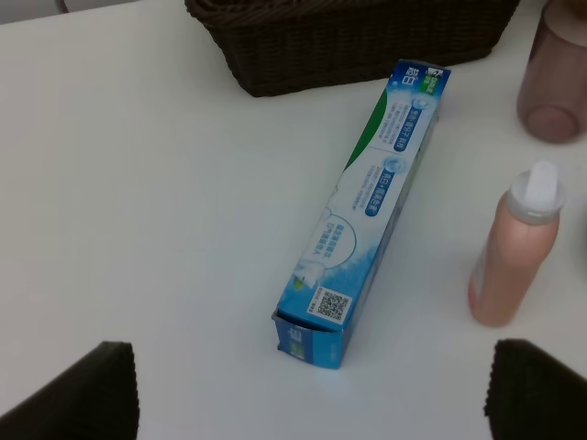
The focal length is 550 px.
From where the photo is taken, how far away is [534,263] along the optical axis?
0.30 metres

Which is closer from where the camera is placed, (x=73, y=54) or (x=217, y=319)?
(x=217, y=319)

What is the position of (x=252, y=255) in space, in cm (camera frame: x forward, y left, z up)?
(40.4, 3.4, -2.3)

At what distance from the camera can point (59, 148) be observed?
0.47 meters

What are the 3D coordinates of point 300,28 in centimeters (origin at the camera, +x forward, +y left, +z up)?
(43.4, -0.1, 15.1)

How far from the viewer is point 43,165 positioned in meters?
0.46

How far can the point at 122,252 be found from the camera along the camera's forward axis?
410 millimetres

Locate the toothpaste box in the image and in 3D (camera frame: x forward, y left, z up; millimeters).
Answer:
(368, 211), at (351, -43, 8)

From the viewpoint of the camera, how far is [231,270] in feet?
1.30

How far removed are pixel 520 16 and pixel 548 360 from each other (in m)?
0.52

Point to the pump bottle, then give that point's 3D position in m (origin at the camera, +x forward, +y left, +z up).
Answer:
(513,257), at (0.300, -0.114, -0.018)

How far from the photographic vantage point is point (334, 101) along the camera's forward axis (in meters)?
0.49

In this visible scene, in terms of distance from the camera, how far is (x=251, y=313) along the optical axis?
1.239ft

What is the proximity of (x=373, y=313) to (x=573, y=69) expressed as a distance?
218mm

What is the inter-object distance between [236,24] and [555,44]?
225mm

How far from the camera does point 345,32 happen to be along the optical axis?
450mm

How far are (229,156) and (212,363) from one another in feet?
0.58

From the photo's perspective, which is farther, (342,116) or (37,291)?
(342,116)
